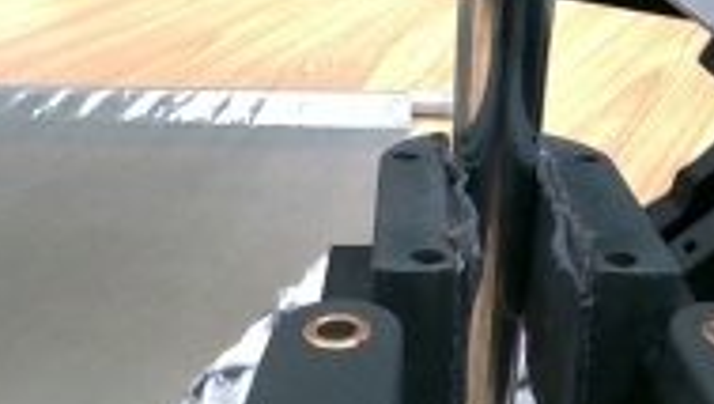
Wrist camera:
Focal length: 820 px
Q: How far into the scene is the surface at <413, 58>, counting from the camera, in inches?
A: 17.4 in
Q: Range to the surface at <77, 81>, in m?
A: 0.430 m
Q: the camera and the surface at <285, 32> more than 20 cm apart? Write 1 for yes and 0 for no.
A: 1
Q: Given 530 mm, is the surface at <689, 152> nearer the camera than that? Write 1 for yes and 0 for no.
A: 1
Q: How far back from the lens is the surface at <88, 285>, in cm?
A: 28.5 cm
